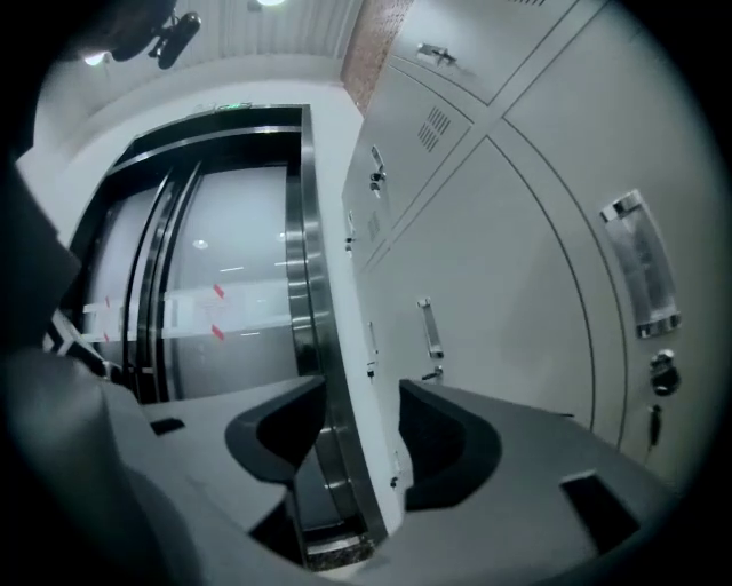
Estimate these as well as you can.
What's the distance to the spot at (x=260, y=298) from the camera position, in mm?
778 mm.
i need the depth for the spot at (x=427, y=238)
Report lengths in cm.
28.3 cm.
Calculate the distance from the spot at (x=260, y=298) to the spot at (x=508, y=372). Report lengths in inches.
36.7 in.
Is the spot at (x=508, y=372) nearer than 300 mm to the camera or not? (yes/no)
Yes.
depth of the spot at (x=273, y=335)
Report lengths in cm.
74.3 cm.
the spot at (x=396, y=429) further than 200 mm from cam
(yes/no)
Yes.
